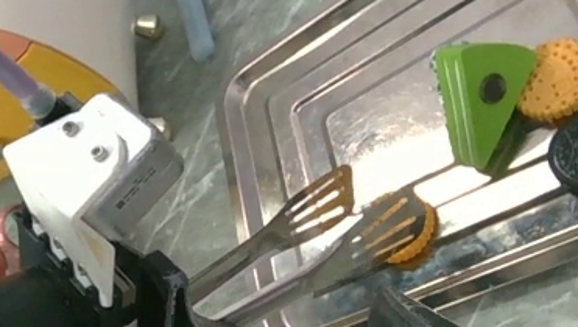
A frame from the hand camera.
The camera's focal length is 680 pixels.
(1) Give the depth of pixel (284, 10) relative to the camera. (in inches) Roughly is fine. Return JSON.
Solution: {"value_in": 23}
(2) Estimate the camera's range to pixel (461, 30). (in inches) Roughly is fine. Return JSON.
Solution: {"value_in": 19}
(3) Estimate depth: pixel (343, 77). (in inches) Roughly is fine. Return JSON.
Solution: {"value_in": 21}
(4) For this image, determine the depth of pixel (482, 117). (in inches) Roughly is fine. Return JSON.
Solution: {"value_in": 16}
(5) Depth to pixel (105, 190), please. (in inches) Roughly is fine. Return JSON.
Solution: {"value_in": 9}
